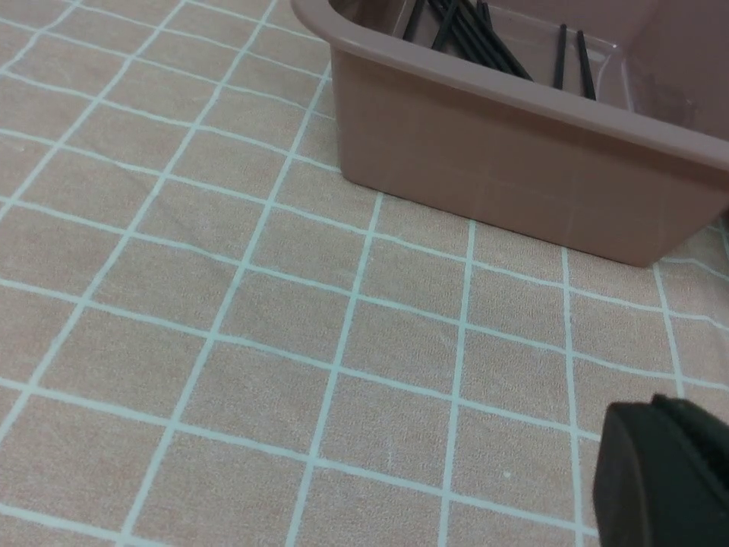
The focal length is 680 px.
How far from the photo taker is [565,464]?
0.254 m

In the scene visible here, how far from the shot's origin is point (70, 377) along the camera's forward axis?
0.767ft

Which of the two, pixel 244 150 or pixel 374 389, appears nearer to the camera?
pixel 374 389

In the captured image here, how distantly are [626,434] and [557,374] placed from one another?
0.614ft

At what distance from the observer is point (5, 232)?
0.271 meters

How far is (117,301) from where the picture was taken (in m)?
0.260

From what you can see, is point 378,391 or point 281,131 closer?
point 378,391

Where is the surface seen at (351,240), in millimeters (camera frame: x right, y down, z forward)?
(-6, -15, 311)

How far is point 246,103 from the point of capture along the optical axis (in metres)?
0.367

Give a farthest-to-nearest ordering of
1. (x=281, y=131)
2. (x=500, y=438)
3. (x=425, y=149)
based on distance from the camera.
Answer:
(x=281, y=131), (x=425, y=149), (x=500, y=438)

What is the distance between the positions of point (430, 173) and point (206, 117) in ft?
0.397

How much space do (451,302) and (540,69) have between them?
243 millimetres

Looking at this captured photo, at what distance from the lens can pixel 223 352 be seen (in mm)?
255

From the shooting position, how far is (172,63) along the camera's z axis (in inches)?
14.88

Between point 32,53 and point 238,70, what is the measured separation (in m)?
0.103

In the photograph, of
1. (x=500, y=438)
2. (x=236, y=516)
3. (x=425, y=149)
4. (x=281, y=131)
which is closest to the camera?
(x=236, y=516)

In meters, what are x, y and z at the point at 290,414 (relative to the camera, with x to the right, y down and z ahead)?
(-0.026, 0.050, 0.243)

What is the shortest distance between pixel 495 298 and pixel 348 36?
0.128 m

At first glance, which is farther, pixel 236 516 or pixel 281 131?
pixel 281 131

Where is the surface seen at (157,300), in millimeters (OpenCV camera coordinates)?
(-79, 10, 265)

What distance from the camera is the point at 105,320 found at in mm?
253

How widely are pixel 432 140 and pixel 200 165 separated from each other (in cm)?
11.0

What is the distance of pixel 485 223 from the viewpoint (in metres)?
0.338
